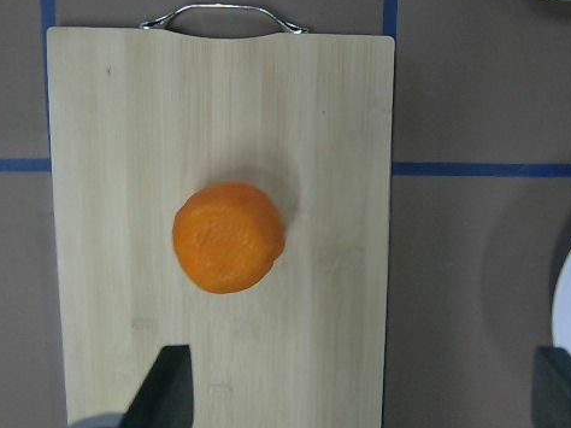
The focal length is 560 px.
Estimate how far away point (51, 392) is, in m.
0.44
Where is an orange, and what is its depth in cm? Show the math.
Location: (228, 236)
Edge pixels: (186, 273), (270, 199)
Size in pixels = sqrt((270 - 186)^2 + (273 - 199)^2) = 112 px
Actual size ≈ 7.2 cm
Distance = focal length * actual size / size in pixels = 560 * 7.2 / 112 = 36.0 cm
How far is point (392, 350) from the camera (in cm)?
43.6
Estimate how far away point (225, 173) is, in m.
0.40
